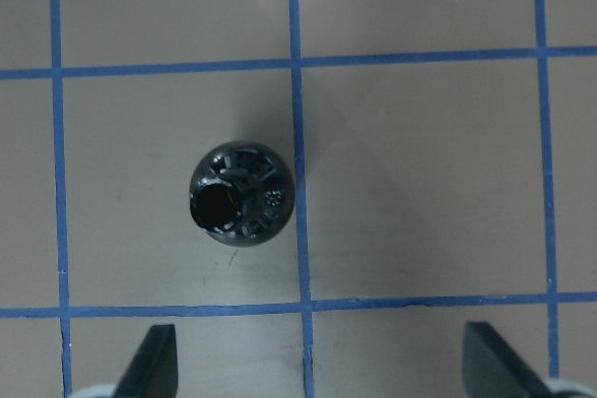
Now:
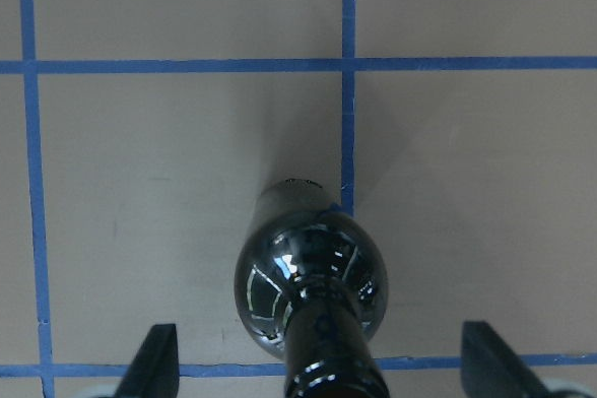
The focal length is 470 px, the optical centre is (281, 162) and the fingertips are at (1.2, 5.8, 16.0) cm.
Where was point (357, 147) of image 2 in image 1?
[306, 127]
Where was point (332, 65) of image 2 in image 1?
[283, 64]
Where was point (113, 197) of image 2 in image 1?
[117, 171]
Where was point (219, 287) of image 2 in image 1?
[200, 241]
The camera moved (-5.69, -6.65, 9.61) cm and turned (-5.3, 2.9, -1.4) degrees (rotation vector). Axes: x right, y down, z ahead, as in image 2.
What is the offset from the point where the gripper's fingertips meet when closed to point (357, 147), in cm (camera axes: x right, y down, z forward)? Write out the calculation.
Same point in image 1: (306, 127)
Lens distortion: small
Without the rotation = (306, 127) rotated by (5.3, -2.9, 1.4) degrees = (284, 83)
Parallax in x = 284 - 357 = -73 px
Pixels from centre = 284 - 281 = 3 px
Depth = (focal length * move right - pixels from centre * move ahead) / parallax = (470 * (-5.69) - 3 * 9.61) / (-73) = (-2674.3 - 28.83) / (-73) = -2703.13 / (-73) = 37.0 cm
Right of the camera = (x - centre x) * depth / focal length = (357 - 281) * 37.0 / 470 = 6.0 cm
Down from the camera = (y - centre y) * depth / focal length = (147 - 162) * 37.0 / 470 = -1.2 cm
From the fingertips = (right, down, depth) - fingertips = (6.0, -1.2, 37.0) - (1.2, 5.8, 16.0) = (4.8, -7.0, 21.0) cm
Would the fingertips close on that exact spot? no
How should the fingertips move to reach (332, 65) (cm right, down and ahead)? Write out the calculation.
Same point in image 1: (283, 64)
Lens distortion: small
Without the rotation = (283, 64) rotated by (5.3, -2.9, 1.4) degrees = (262, 17)
Parallax in x = 262 - 332 = -70 px
Pixels from centre = 262 - 281 = -19 px
Depth = (focal length * move right - pixels from centre * move ahead) / parallax = (470 * (-5.69) - (-19) * 9.61) / (-70) = (-2674.3 - (-182.59)) / (-70) = -2491.71 / (-70) = 35.6 cm
Right of the camera = (x - centre x) * depth / focal length = (332 - 281) * 35.6 / 470 = 3.9 cm
Down from the camera = (y - centre y) * depth / focal length = (65 - 162) * 35.6 / 470 = -7.3 cm
From the fingertips = (right, down, depth) - fingertips = (3.9, -7.3, 35.6) - (1.2, 5.8, 16.0) = (2.7, -13.1, 19.6) cm
Would the fingertips close on that exact spot? no
